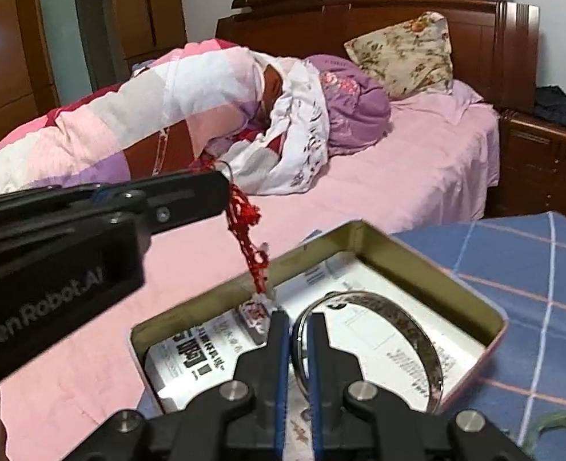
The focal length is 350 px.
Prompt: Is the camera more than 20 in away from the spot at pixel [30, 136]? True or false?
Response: True.

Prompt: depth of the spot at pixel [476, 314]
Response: 8.2 in.

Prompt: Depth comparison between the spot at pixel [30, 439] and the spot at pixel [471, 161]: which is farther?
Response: The spot at pixel [471, 161].

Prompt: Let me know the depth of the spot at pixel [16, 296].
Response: 2.0 in.

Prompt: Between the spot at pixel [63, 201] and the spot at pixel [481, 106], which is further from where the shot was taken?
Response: The spot at pixel [481, 106].

